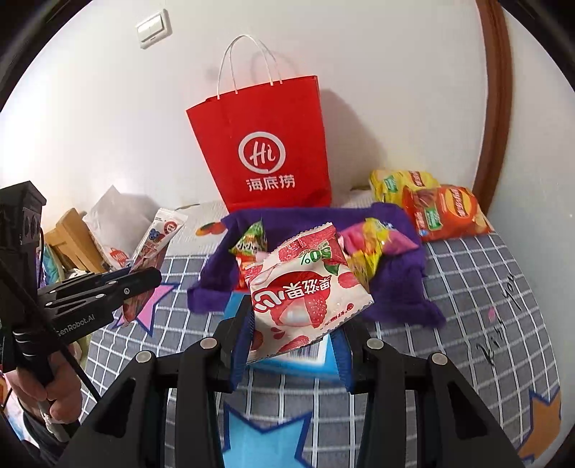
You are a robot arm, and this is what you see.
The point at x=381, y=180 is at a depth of 17 inches.
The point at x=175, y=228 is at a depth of 7 inches.
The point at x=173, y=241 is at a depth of 19 inches.
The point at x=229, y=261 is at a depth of 15 inches.
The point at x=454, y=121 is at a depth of 15 inches.
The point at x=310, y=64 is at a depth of 13 inches.
